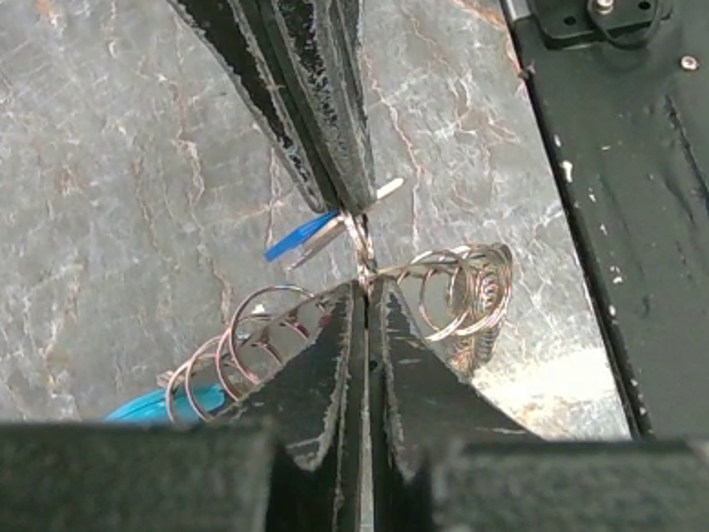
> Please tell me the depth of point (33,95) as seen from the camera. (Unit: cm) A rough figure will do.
41 cm.
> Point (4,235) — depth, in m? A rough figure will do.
0.38 m.
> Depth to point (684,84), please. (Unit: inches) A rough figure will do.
14 in.
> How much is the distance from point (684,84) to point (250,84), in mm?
301 mm.
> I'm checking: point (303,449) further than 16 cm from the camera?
Nope.
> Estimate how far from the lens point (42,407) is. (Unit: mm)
336 mm.
